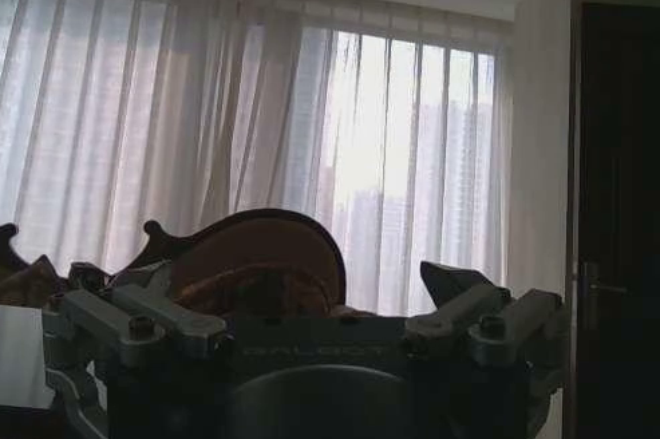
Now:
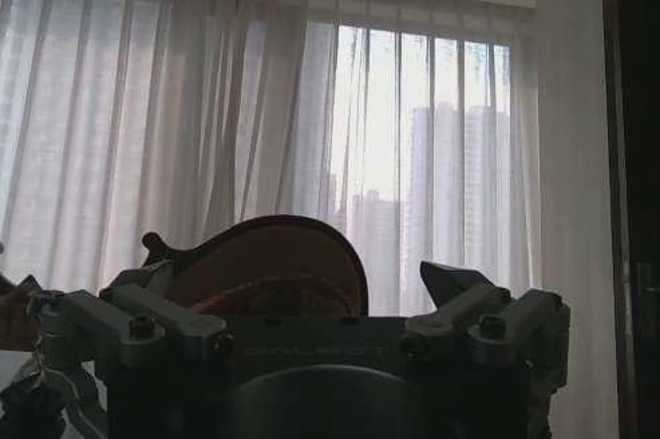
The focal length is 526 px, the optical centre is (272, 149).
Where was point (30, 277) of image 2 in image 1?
[43, 256]
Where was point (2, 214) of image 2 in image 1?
[15, 197]
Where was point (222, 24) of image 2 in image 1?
[224, 27]
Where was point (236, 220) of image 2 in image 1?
[230, 209]
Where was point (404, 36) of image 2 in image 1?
[394, 43]
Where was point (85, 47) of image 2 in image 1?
[95, 42]
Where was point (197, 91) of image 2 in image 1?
[198, 89]
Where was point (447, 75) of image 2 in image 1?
[433, 81]
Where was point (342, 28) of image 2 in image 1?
[336, 34]
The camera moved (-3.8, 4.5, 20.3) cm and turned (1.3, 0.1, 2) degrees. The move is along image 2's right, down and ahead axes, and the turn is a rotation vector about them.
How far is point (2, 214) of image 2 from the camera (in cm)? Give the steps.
In image 1: (15, 197)
Lens distortion: small
Corrected for the turn = (15, 197) rotated by (-1.3, -0.1, -2) degrees = (15, 218)
Parallax in x = 15 - 2 = 13 px
Pixels from centre = 15 - 272 = -257 px
Depth = (focal length * move right - pixels from centre * move ahead) / parallax = (526 * (-3.8) - (-257) * 20.3) / 13 = (-1998.8 - (-5217.1)) / 13 = 3218.3 / 13 = 247.6 cm
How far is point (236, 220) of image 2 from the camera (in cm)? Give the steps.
In image 1: (230, 209)
Lens distortion: small
Corrected for the turn = (230, 209) rotated by (-1.3, -0.1, -2) degrees = (231, 223)
Parallax in x = 231 - 236 = -5 px, too small to triangulate
Depth by eye ≈ 256.0 cm
